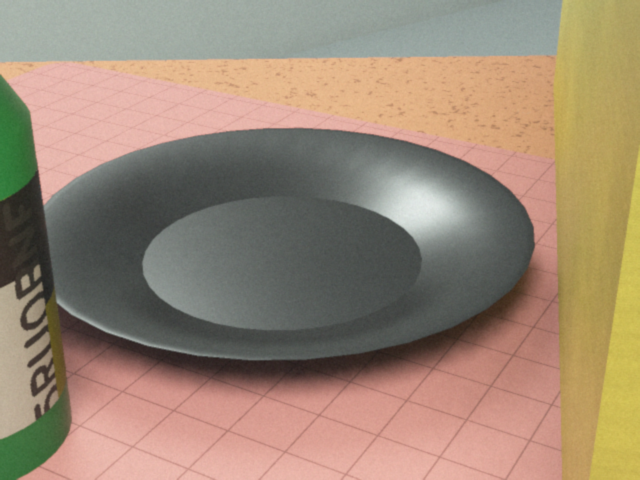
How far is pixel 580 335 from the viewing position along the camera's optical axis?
0.872 feet

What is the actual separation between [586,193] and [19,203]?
0.149 meters

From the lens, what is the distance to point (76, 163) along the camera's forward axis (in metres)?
0.474

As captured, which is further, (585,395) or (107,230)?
(107,230)

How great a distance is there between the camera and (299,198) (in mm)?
432

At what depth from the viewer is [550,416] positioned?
0.308 metres

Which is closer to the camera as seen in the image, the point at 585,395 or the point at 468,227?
the point at 585,395

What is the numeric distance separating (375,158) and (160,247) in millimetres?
103

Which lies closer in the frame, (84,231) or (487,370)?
(487,370)

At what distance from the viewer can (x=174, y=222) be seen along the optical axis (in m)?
0.412

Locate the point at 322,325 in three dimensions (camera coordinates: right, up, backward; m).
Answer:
(0.001, -0.028, -0.345)

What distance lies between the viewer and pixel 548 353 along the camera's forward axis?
338 millimetres

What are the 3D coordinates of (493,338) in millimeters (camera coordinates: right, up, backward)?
(57, -32, -345)

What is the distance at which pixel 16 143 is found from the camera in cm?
25.3

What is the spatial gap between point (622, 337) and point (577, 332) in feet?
0.253

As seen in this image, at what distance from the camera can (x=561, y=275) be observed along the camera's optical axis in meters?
0.361

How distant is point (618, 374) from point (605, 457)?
2.0cm
